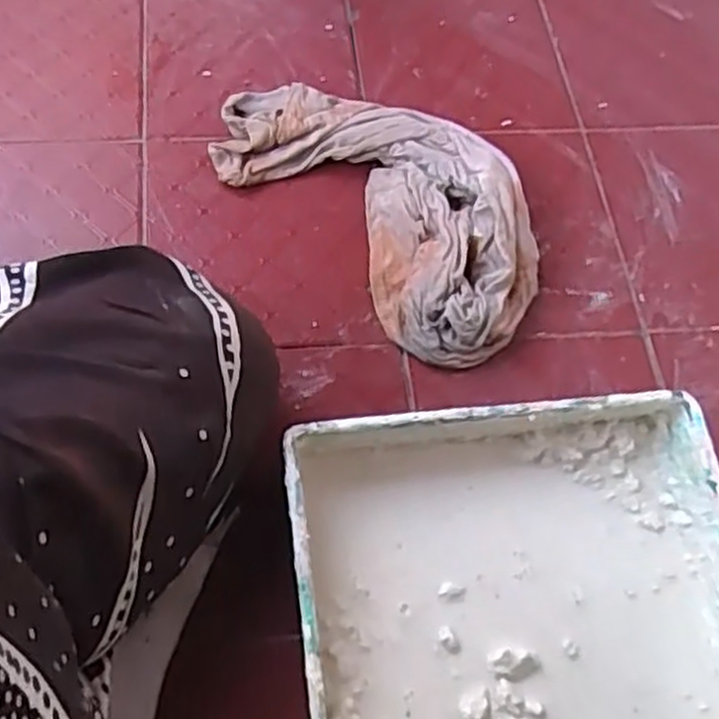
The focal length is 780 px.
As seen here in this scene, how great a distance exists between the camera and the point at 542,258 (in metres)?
0.66

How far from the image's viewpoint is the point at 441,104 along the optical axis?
0.72m

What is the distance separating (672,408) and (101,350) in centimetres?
38.2

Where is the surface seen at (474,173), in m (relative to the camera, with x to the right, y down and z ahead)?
(0.092, -0.156, 0.636)

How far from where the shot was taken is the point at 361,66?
715mm

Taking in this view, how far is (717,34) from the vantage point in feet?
2.59

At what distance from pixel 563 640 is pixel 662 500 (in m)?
0.12

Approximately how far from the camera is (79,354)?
421 mm

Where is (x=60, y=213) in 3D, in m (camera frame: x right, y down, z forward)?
(-0.247, -0.121, 0.608)

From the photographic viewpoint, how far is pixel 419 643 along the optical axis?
0.52 meters

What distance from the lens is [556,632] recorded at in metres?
0.54

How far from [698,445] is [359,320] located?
24.9cm

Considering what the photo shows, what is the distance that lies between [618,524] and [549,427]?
77 mm

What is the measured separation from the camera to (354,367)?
611 mm

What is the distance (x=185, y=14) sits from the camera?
70.6 centimetres

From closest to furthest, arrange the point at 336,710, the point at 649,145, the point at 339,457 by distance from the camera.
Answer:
1. the point at 336,710
2. the point at 339,457
3. the point at 649,145

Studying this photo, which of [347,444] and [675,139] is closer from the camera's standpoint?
[347,444]

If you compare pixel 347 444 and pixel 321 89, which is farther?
pixel 321 89

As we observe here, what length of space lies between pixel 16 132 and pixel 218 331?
32.7 centimetres

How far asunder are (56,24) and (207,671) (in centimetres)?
56.3

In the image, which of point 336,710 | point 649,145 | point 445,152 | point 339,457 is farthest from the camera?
point 649,145

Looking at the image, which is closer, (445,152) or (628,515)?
(628,515)

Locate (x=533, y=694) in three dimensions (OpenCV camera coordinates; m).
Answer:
(0.103, 0.200, 0.522)
